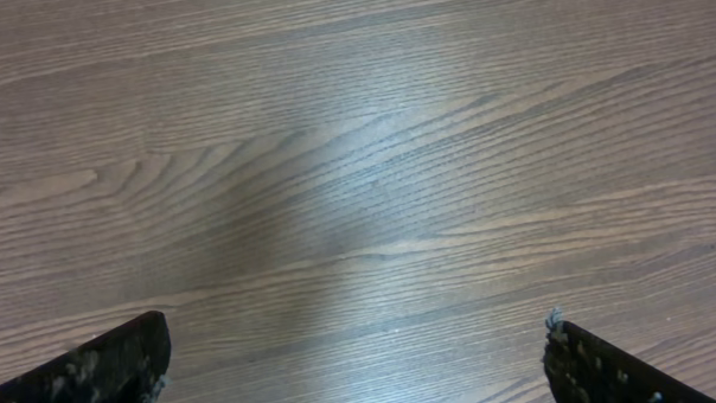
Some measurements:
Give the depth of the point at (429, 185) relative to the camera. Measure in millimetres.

366 mm

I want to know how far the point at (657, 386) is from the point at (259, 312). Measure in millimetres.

336 mm

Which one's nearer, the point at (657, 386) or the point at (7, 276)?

the point at (657, 386)

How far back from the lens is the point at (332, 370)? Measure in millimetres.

367 mm

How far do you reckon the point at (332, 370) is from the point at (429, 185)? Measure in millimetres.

199 mm

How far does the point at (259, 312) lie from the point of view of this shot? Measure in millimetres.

359 mm

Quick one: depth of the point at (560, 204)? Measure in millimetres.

377 mm

